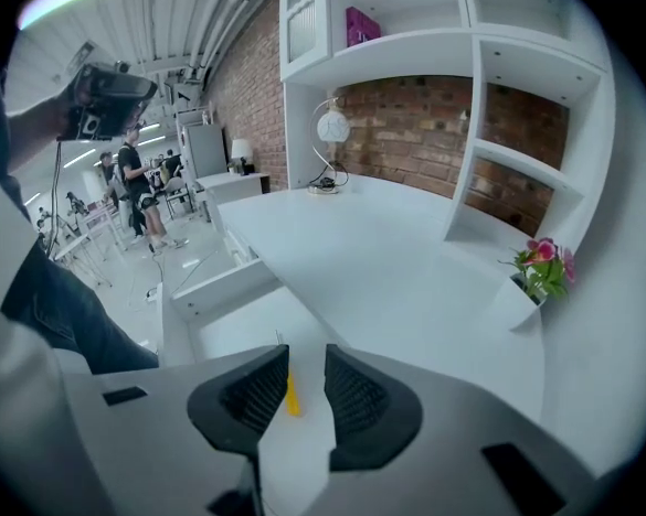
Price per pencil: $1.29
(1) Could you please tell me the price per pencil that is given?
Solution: The price given is $1.29 per pencil.
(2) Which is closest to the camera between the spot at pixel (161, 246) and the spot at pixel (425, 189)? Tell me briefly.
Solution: It looks like the spot at pixel (425, 189) is nearer.
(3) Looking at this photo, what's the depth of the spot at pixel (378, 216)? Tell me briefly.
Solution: Depth: 52.2 cm.
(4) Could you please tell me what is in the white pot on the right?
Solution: A plant with pink flowers
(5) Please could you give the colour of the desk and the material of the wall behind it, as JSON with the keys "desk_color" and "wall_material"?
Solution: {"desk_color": "white", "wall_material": "brick"}
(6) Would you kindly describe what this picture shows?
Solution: A gripper reaches toward an open drawer of a white desk with shelves, a lamp and a potted plant, while people stand in the room behind.
